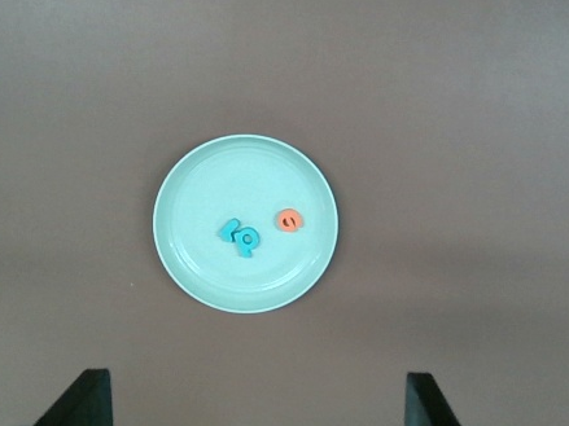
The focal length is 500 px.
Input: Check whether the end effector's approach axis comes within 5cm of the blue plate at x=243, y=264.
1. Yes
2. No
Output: 2. No
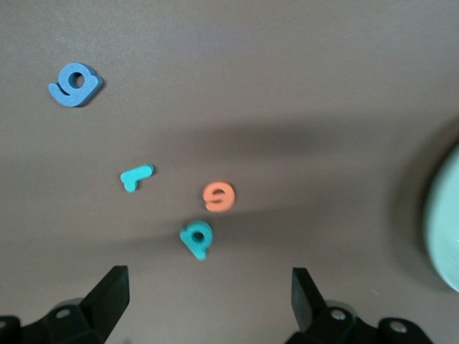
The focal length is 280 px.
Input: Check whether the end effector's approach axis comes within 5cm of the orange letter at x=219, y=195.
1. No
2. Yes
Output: 2. Yes
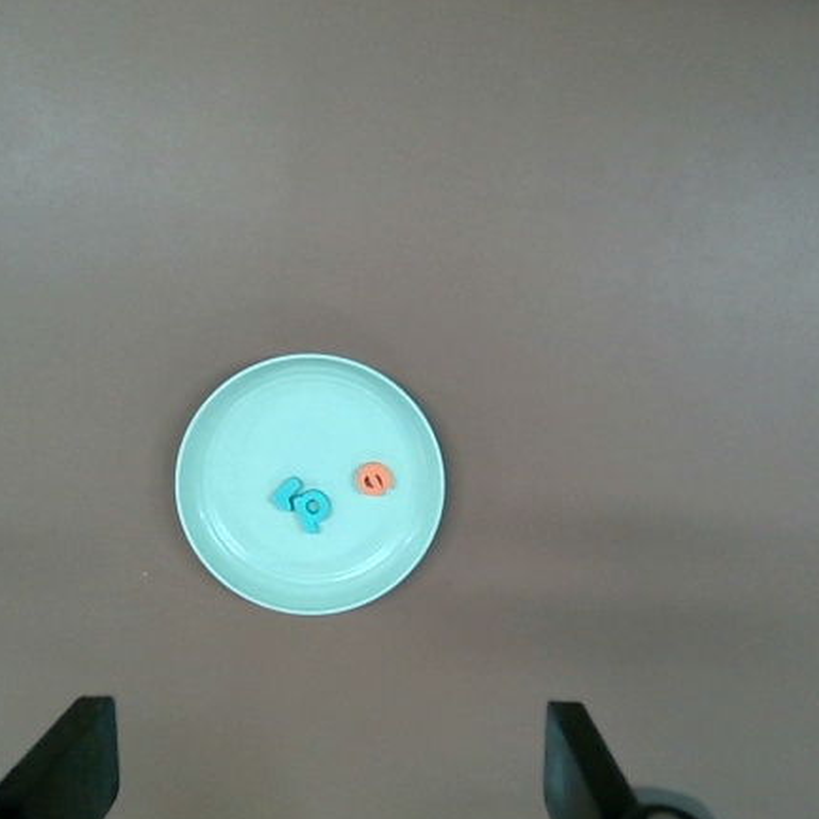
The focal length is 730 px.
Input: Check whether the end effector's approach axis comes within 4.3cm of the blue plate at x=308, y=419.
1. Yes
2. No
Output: 2. No
